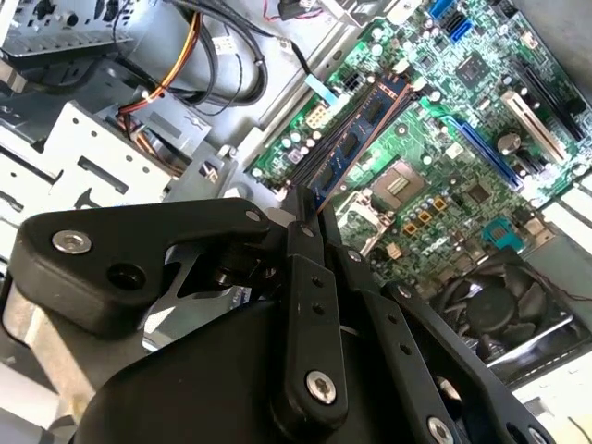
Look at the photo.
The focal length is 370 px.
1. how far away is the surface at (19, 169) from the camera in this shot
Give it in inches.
7.8
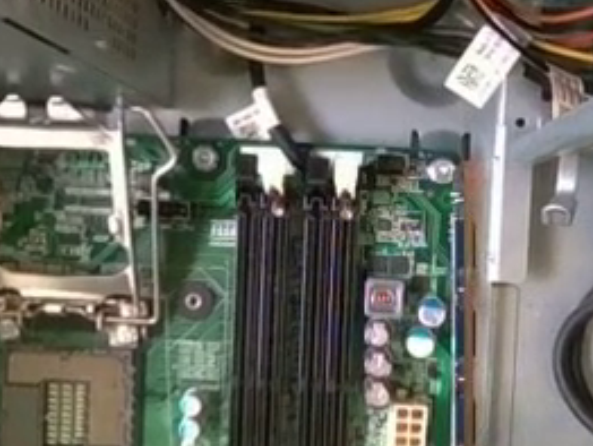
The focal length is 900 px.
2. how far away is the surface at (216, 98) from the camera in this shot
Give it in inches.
11.3
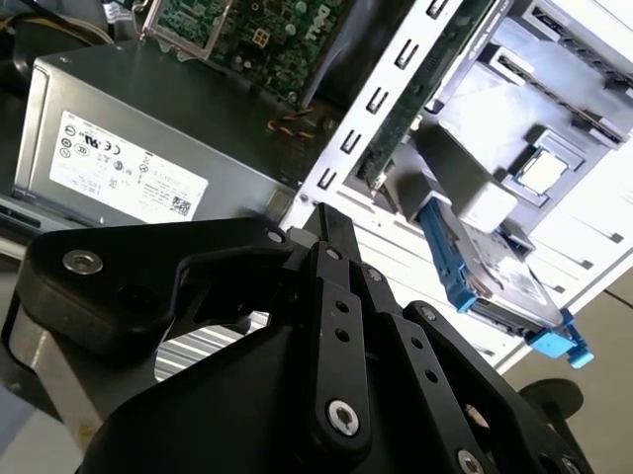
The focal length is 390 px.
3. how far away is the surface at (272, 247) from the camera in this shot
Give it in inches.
4.2
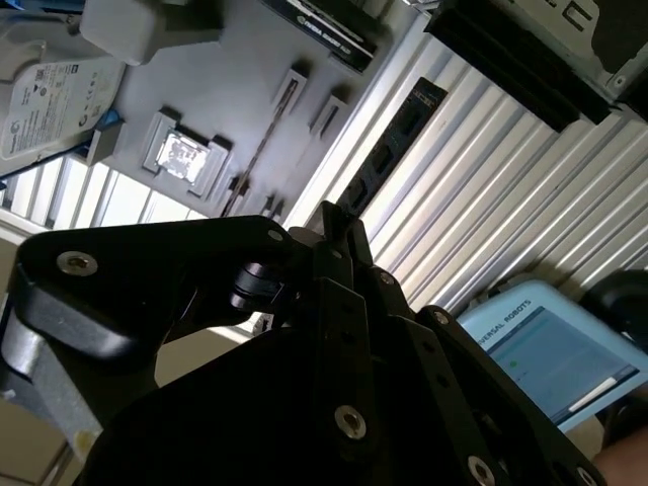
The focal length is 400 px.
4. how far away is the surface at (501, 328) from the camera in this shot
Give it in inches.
15.6
